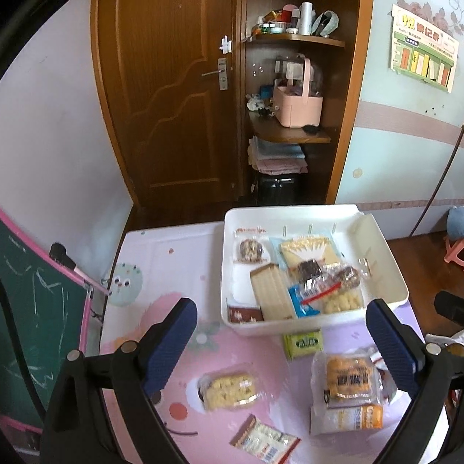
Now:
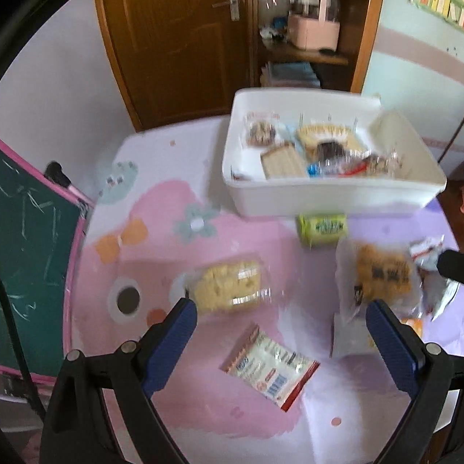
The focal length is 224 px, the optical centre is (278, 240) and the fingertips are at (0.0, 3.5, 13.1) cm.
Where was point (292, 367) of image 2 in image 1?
[281, 442]
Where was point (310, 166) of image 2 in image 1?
[292, 287]
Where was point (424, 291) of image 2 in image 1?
[384, 383]
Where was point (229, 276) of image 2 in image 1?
[232, 386]
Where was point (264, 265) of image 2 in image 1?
[257, 375]
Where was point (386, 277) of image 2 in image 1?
[349, 381]
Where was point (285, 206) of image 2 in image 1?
[272, 330]
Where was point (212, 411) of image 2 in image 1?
out of view
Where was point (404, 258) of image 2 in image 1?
[366, 364]
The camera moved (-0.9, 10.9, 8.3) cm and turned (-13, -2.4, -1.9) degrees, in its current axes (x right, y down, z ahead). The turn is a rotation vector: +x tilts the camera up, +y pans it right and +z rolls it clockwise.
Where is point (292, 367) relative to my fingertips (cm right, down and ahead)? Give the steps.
In image 1: (281, 442)
Lens distortion: too large to triangulate
Depth: about 21.4 cm
Right of the camera: about 1.5 cm
Down from the camera: about 13.7 cm
Offset = (right, down, depth) - fingertips = (1.5, 13.7, 21.4) - (0.0, 3.5, 13.1) = (1.5, 10.2, 8.3) cm
Between the fingers? no
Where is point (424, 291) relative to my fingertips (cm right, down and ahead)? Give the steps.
In image 1: (384, 383)
Lens distortion: noticeable, but triangulation still works here
Without the rotation = (384, 383) rotated by (13, 2.4, 1.9) degrees = (380, 325)
Parallax in x = 380 - 424 = -44 px
Pixels from centre = 380 - 278 = 102 px
Depth = (focal length * move right - pixels from centre * move ahead) / parallax = (224 * (-0.9) - 102 * 8.3) / (-44) = (-201.6 - 846.6) / (-44) = -1048.2 / (-44) = 23.8 cm
Right of the camera: about 18.8 cm
Down from the camera: about 6.6 cm
Offset = (right, down, depth) - fingertips = (18.8, 6.6, 23.8) - (0.0, 3.5, 13.1) = (18.8, 3.1, 10.7) cm
Between the fingers? no
